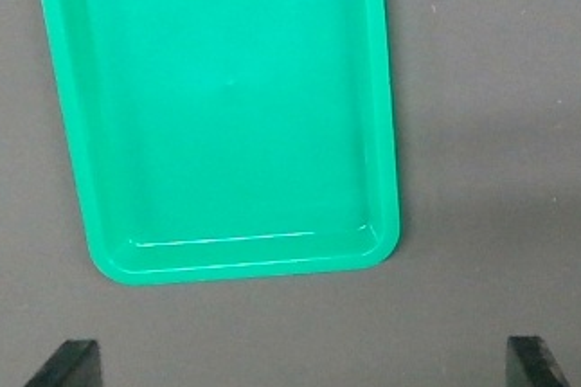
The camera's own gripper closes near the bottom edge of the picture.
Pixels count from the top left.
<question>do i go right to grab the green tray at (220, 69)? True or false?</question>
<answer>False.</answer>
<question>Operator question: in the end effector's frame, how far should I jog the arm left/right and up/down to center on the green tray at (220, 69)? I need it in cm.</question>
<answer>9.8 left, 6.8 up</answer>
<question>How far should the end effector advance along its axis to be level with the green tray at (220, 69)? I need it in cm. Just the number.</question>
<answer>42.0</answer>
